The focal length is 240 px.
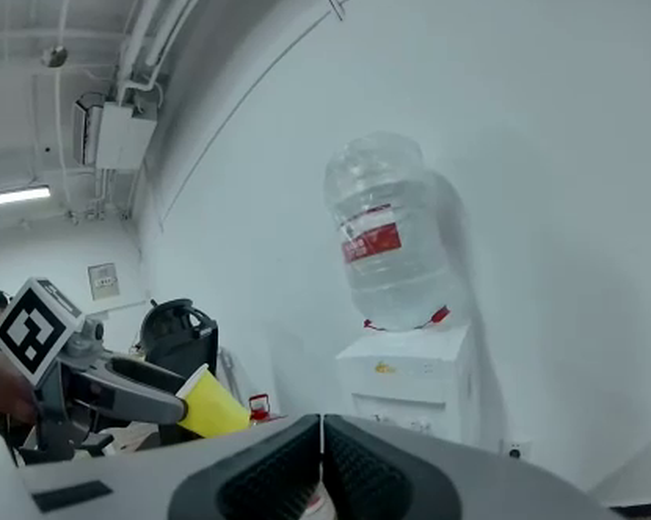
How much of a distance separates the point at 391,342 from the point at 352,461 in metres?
0.449

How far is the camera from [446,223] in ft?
1.934

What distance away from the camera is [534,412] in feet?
1.429

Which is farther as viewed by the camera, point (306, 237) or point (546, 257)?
point (306, 237)

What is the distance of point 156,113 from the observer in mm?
1687

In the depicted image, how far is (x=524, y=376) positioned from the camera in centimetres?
46.3

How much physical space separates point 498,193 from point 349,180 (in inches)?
14.44

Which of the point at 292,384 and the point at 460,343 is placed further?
the point at 292,384

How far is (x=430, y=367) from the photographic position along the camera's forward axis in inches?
15.09

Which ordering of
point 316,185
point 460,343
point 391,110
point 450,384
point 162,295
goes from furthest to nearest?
point 162,295
point 316,185
point 391,110
point 460,343
point 450,384

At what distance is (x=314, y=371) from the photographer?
37.78 inches

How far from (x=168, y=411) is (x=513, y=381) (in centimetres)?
74.6

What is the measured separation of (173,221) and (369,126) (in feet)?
5.984

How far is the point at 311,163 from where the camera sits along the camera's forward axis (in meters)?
0.862

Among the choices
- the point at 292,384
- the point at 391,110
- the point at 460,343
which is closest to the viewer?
the point at 460,343

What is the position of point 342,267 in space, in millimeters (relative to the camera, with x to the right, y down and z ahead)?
(60, 24, 818)

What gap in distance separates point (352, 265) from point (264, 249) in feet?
2.111

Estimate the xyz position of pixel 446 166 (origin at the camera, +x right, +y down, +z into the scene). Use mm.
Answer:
(315, -253, 578)

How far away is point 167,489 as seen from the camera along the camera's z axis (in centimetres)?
3.7

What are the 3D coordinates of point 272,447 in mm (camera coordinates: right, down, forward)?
(-19, 66, 67)

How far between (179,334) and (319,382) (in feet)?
2.005

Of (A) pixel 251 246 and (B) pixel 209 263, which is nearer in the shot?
(A) pixel 251 246

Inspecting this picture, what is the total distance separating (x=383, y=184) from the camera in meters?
0.482
